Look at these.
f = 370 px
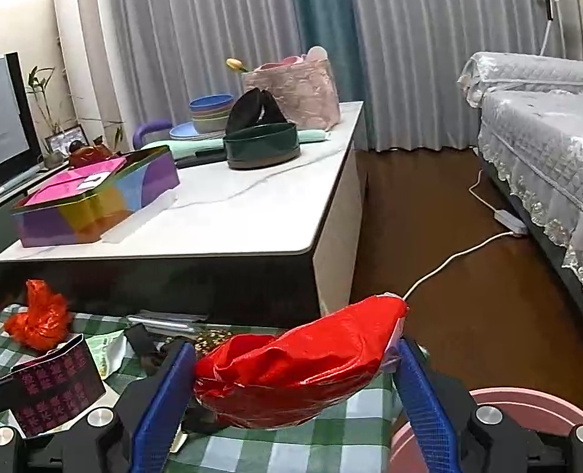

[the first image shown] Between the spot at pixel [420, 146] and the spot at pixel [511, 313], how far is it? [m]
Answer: 1.522 meters
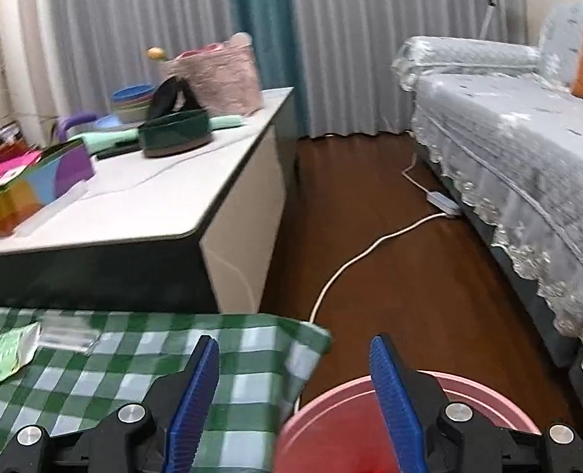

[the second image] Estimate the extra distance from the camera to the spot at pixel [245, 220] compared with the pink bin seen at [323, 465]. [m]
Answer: 0.213 meters
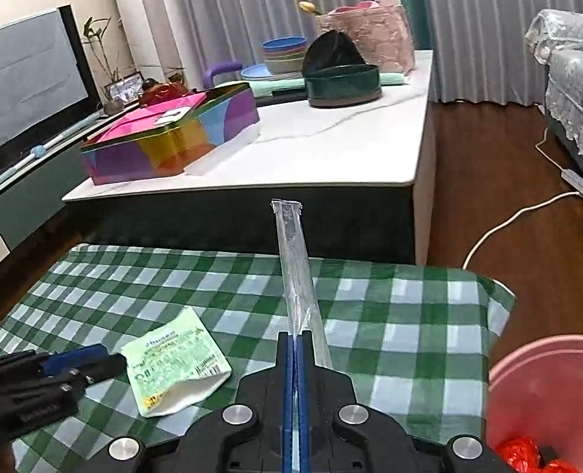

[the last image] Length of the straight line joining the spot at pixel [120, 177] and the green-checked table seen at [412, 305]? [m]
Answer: 0.464 meters
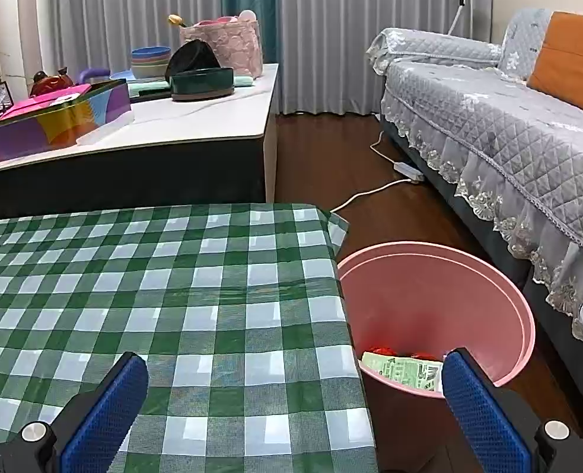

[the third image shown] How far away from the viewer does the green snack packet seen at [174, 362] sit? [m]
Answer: 0.331 meters
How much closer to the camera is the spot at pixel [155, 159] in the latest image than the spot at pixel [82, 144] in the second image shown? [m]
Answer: 0.088 meters
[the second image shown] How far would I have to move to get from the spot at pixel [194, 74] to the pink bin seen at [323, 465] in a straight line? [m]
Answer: 0.817 meters
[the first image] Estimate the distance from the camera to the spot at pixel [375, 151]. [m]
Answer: 2.144 meters
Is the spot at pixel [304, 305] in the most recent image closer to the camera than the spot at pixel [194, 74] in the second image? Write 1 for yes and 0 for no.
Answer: 1
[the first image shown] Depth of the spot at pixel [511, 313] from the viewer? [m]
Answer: 0.742 meters
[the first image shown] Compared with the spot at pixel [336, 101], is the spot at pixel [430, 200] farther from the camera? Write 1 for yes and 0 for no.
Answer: 1
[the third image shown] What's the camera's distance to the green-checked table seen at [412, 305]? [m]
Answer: 0.329 meters
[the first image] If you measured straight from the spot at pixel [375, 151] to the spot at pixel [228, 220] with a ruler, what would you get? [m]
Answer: 1.867 meters
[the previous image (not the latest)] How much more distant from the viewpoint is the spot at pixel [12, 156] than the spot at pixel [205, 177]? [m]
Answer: 0.768 meters
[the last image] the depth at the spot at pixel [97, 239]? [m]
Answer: 0.443 meters
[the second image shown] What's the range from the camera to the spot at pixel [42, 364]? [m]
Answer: 0.322 meters
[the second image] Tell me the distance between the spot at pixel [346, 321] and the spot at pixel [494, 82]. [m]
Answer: 1.082 meters
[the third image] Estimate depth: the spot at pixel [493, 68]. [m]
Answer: 1.678 meters
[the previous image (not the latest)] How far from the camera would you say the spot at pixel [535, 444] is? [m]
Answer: 0.334 meters
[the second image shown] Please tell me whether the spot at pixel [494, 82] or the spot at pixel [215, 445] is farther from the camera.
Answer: the spot at pixel [494, 82]
